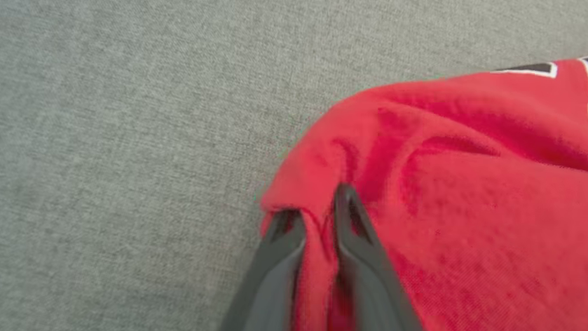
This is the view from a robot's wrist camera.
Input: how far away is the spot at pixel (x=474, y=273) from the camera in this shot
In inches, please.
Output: About 3.9 inches.
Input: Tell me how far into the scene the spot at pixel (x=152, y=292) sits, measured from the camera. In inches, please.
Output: About 4.2 inches from the camera.
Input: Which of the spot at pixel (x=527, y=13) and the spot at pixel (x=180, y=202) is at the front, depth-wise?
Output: The spot at pixel (x=180, y=202), I think.
